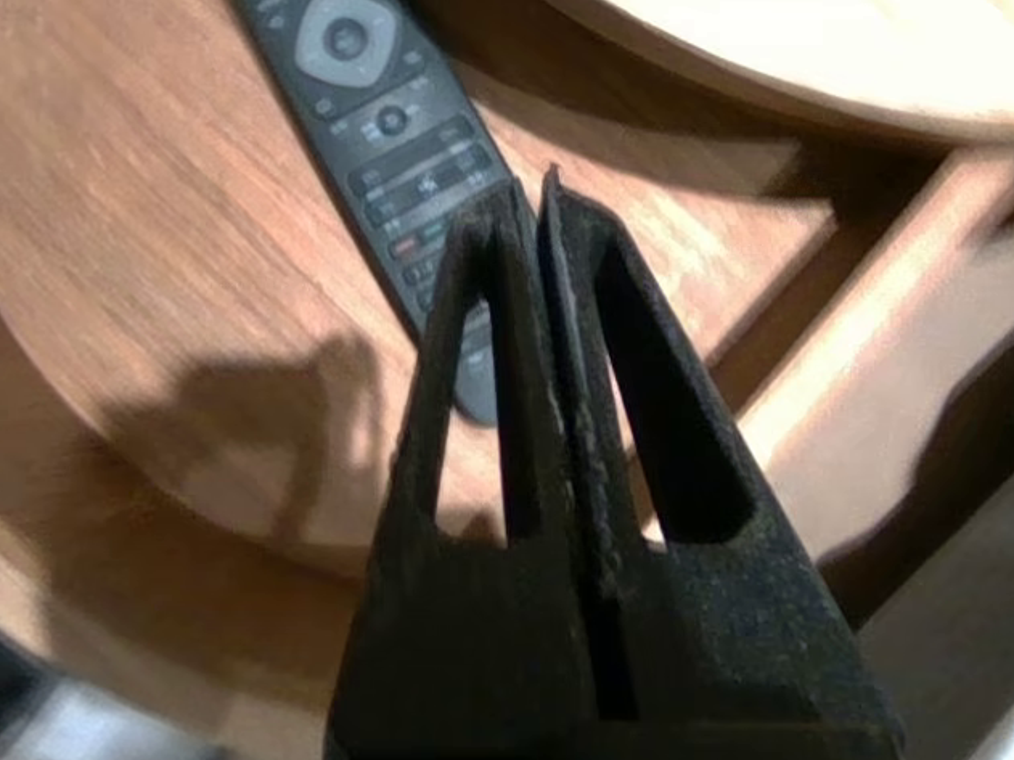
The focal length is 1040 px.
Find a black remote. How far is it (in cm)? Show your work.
Pixel: (407, 155)
Opposite edges: (286, 100), (420, 28)
Span in the image = sqrt((420 - 286)^2 + (100 - 28)^2) = 152 px
Actual span ≈ 4.9 cm
Depth = focal length * actual span / span in the image = 1040 * 4.9 / 152 = 33.5 cm
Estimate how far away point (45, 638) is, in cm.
20.5
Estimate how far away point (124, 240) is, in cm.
32.6
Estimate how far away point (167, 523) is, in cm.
29.2
